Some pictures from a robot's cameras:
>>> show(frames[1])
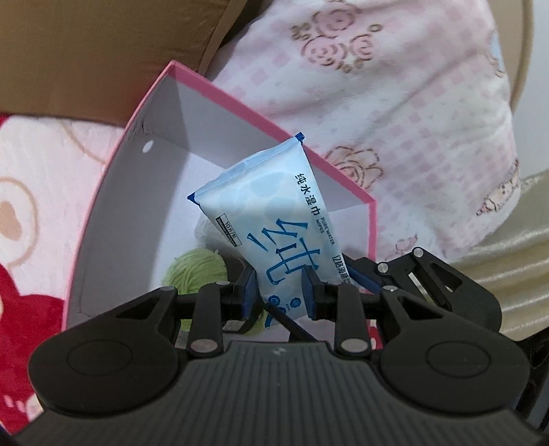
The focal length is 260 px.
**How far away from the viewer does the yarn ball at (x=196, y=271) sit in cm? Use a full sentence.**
In this image, the depth of the yarn ball at (x=196, y=271) is roughly 18.7 cm.

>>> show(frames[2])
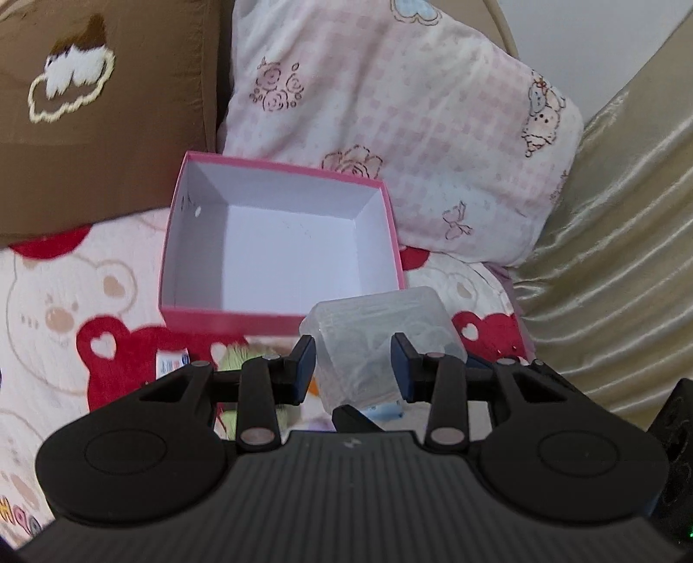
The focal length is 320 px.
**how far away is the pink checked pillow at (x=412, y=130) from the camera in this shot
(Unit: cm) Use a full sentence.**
The distance from the camera to the pink checked pillow at (x=412, y=130) is 43.0 cm.

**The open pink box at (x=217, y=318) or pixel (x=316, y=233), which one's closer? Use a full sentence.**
Comparing pixel (x=316, y=233) with the open pink box at (x=217, y=318), the nearer to the camera is the open pink box at (x=217, y=318).

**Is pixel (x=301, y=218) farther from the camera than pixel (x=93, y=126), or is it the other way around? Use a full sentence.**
In this photo, of pixel (x=301, y=218) and pixel (x=93, y=126), the more distant one is pixel (x=301, y=218).

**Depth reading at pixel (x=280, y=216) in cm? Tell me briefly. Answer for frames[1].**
Looking through the camera, pixel (x=280, y=216) is about 13.1 cm away.

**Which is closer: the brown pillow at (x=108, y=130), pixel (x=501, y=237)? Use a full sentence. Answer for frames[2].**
Comparing the brown pillow at (x=108, y=130) with pixel (x=501, y=237), the nearer to the camera is the brown pillow at (x=108, y=130).

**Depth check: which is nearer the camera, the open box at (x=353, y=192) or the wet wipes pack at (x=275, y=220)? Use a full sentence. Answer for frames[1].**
Looking at the open box at (x=353, y=192) and the wet wipes pack at (x=275, y=220), what sits nearer the lens is the wet wipes pack.

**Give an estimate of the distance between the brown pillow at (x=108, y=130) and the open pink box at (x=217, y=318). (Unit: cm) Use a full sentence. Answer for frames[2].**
The distance separating the brown pillow at (x=108, y=130) and the open pink box at (x=217, y=318) is roughly 26.9 cm.

